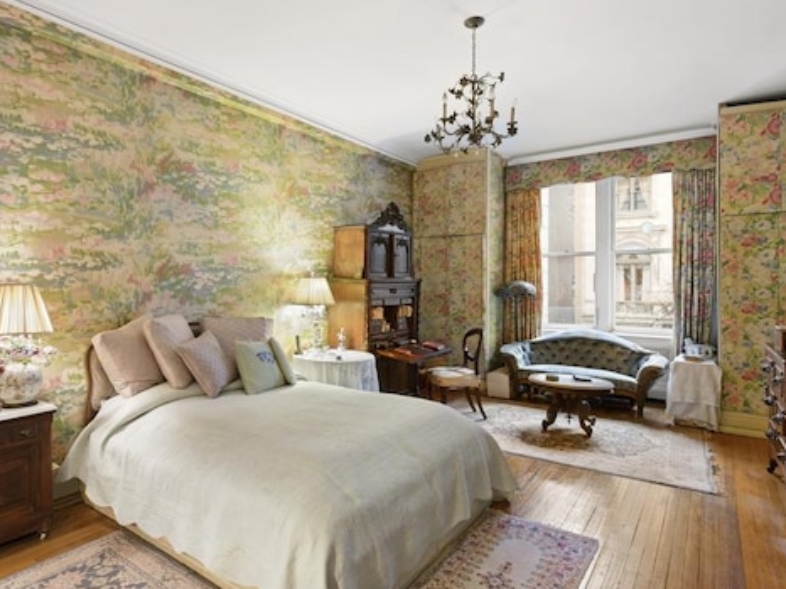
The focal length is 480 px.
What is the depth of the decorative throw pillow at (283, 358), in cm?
362.5
